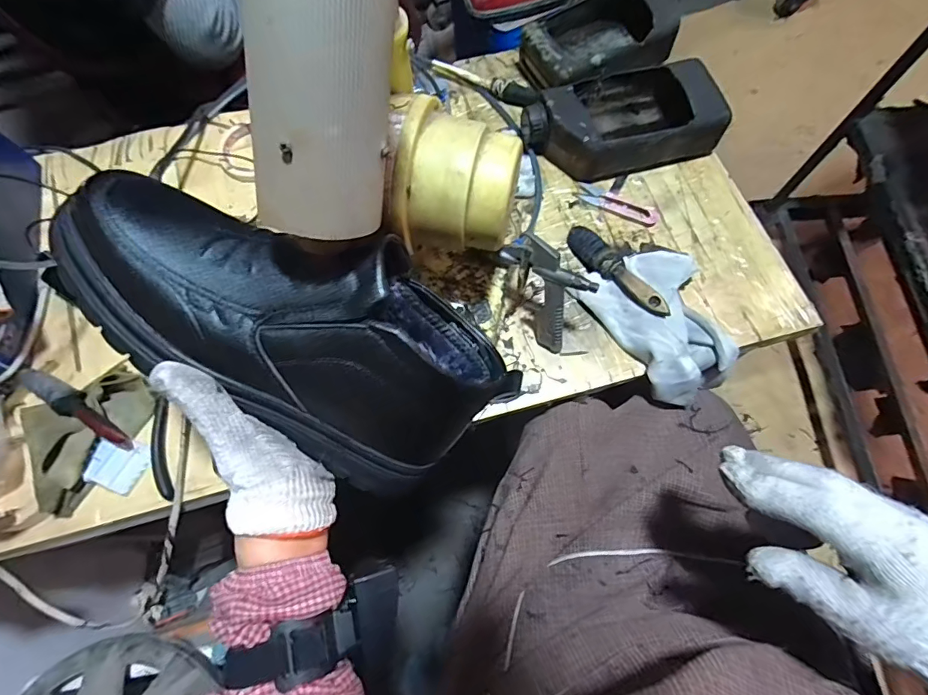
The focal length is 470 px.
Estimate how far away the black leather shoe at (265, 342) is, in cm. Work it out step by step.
Edges: (69, 196), (474, 416)
True size across the line of sight ≈ 30.5 cm
Size in the image = √((474 - 69)² + (416 - 196)²) = 461 px
Depth = focal length · true size / size in the image = 470 · 30.5 / 461 = 31.1 cm
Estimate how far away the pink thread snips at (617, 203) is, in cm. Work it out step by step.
Edges: (578, 190), (658, 222)
True size across the line of sight ≈ 10.4 cm
Size in the image = √((658 - 578)² + (222 - 190)²) = 86 px
Depth = focal length · true size / size in the image = 470 · 10.4 / 86 = 56.8 cm
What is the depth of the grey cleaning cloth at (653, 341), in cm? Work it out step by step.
Edges: (623, 257), (722, 380)
True size across the line of sight ≈ 17.2 cm
Size in the image = √((722 - 623)² + (380 - 257)²) = 158 px
Depth = focal length · true size / size in the image = 470 · 17.2 / 158 = 51.2 cm
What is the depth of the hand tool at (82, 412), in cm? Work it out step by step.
Edges: (18, 373), (131, 438)
True size across the line of sight ≈ 13.3 cm
Size in the image = √((131 - 18)² + (438 - 373)²) = 130 px
Depth = focal length · true size / size in the image = 470 · 13.3 / 130 = 48.1 cm
